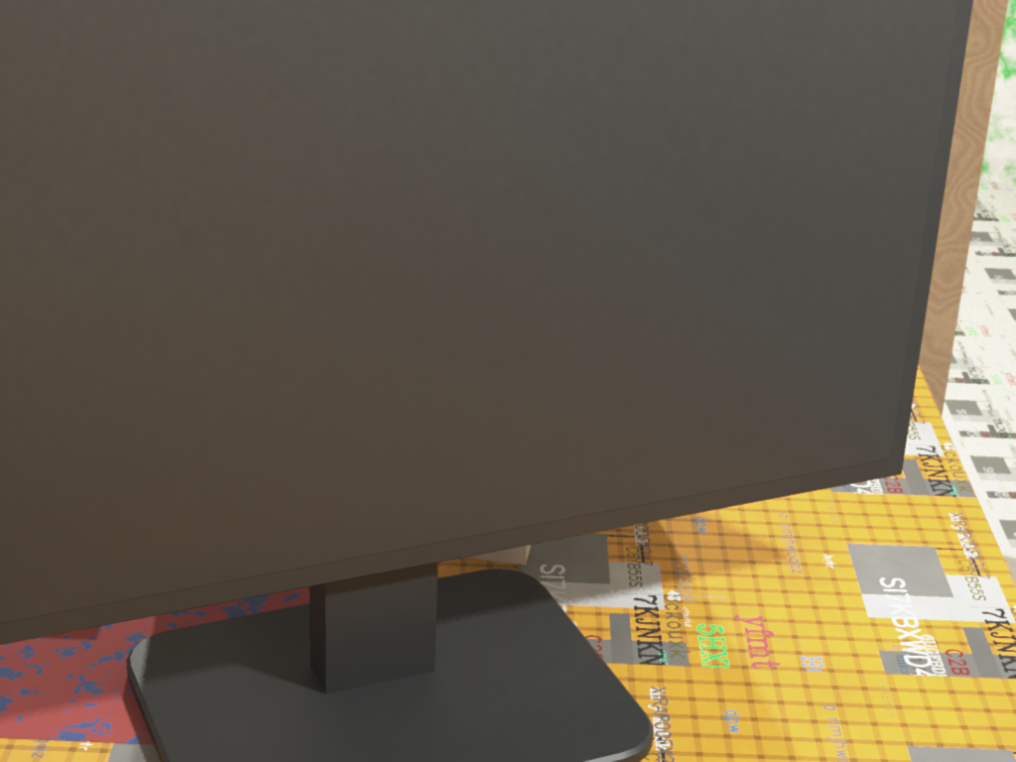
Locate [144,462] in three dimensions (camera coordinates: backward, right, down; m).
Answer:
(-0.761, -0.152, 0.034)

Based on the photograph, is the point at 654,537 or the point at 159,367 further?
the point at 654,537

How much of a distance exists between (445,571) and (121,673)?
0.609ft

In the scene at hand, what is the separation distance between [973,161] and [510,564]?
1.220 metres

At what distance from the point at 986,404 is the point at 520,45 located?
2518 millimetres

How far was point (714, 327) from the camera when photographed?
84.9cm

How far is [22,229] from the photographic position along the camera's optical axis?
27.47 inches

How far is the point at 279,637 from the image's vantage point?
90.3 cm

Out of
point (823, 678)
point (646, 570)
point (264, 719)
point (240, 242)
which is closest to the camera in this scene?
point (240, 242)

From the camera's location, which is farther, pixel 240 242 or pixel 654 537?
pixel 654 537

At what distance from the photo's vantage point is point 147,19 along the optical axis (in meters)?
0.683

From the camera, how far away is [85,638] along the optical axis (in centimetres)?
91.3

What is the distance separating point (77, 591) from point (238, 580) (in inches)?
2.78

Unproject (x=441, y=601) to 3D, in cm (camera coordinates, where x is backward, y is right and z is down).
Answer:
(-93.7, -3.4, 11.3)

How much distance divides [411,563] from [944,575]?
326mm

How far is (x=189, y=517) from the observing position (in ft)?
2.559

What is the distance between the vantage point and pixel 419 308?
78.2 cm

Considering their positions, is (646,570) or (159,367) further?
(646,570)

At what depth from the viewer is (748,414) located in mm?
879

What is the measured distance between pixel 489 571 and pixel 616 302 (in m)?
0.207

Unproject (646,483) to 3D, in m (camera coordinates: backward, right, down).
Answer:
(-0.872, 0.066, 0.049)

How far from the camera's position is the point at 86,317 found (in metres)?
0.723

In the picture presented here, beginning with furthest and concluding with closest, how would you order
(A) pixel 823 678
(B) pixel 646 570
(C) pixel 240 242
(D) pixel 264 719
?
1. (B) pixel 646 570
2. (A) pixel 823 678
3. (D) pixel 264 719
4. (C) pixel 240 242
